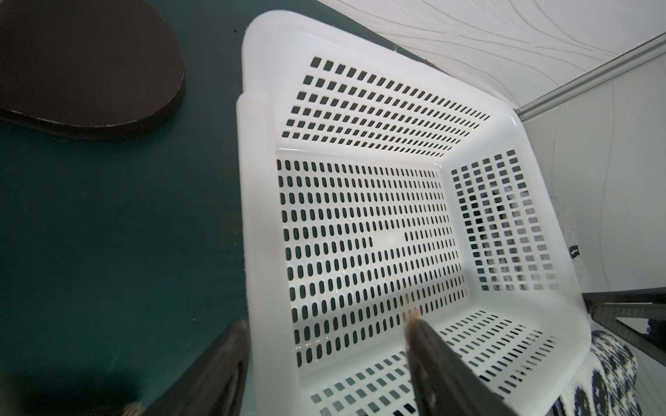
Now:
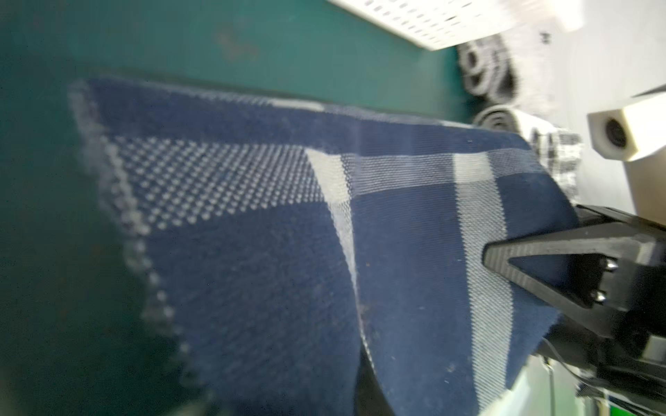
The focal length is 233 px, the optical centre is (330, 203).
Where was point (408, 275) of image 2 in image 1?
out of view
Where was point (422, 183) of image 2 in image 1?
out of view
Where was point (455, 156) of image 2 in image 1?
out of view
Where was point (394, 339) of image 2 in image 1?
out of view
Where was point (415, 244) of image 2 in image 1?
out of view
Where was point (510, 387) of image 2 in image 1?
out of view
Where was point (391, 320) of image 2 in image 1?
out of view
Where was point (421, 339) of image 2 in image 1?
out of view
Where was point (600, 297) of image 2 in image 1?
out of view
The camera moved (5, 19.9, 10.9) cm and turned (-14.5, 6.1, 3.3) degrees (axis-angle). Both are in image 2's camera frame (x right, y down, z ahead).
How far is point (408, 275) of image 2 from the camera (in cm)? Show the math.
Same point in image 1: out of view, so can't triangulate
Depth: about 13.3 cm
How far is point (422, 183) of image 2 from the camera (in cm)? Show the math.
Same point in image 1: out of view, so can't triangulate
Depth: about 14.4 cm
